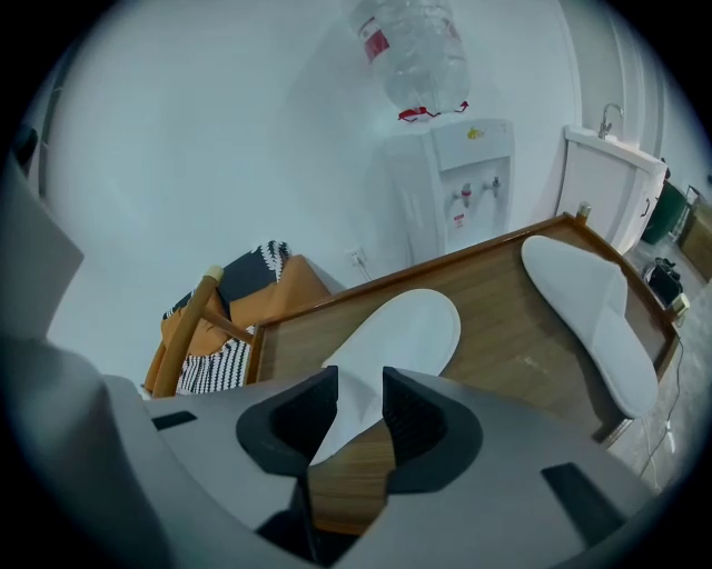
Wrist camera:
Which is at a greater distance from the camera, the point at (x=225, y=322) or the point at (x=415, y=235)? Answer in JSON.
=> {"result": "point at (x=415, y=235)"}
Where along the depth axis is the point at (x=391, y=290), counting from the camera, in centimetres? No need to be exact. Answer in JSON.
=> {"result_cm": 24}
How far off is the point at (x=278, y=253) from whoever took this picture, in centimetres? No need to be exact. Answer in JSON.
=> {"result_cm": 73}
Of the point at (x=465, y=336) and the point at (x=246, y=316), which is a longer way from the camera? Answer in JSON.
=> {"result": "point at (x=246, y=316)"}
the depth at the point at (x=372, y=219), in centimetres? No need to be exact. Answer in JSON.
=> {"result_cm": 70}
If you stretched a string from the point at (x=246, y=316) straight to the point at (x=391, y=290), how long would it be, in centimetres? No need to be exact. Answer in JSON.
=> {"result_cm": 82}
